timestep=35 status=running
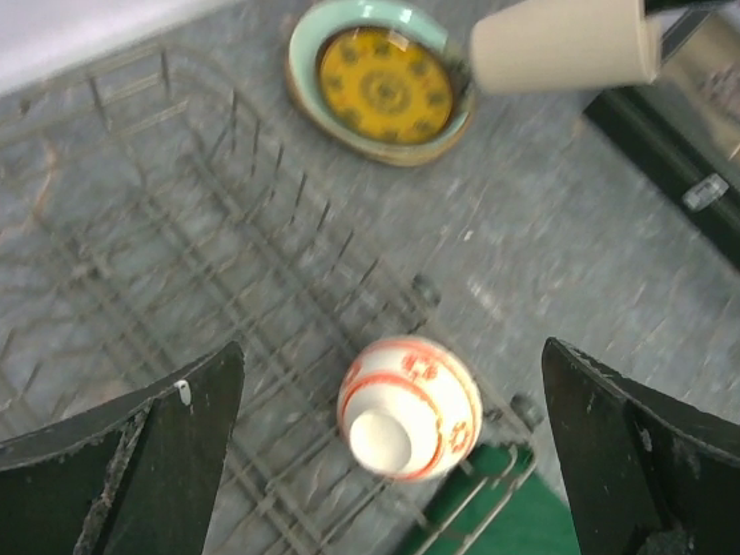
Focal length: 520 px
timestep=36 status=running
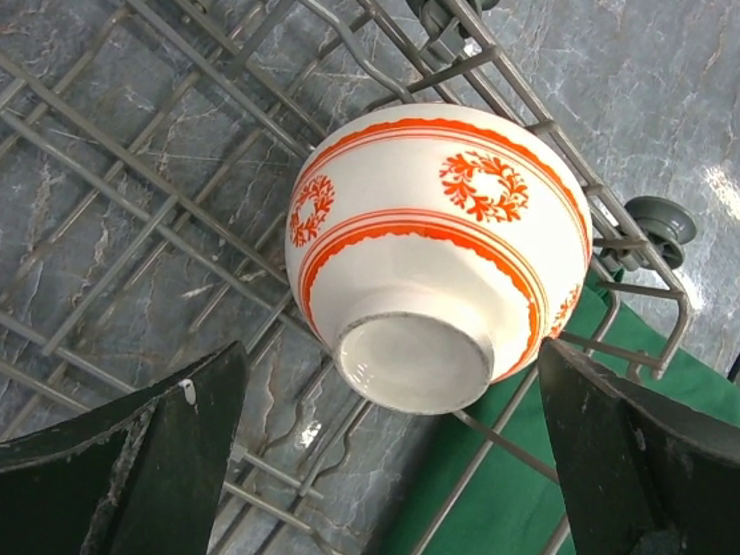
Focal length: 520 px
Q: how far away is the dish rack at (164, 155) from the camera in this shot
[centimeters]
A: 20.4
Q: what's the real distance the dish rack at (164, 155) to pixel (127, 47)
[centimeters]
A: 4.0
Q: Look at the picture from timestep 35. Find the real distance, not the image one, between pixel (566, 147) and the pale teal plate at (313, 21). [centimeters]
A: 32.1
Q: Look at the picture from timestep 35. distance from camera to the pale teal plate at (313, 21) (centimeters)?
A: 53.2
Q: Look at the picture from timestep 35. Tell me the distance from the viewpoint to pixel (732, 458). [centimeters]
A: 6.5
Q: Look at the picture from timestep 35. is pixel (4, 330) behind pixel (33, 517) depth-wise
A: Yep.
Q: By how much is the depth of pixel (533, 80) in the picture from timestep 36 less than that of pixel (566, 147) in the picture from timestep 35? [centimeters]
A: 35.0
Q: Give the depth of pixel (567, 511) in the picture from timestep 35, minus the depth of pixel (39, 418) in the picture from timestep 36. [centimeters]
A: 24.2
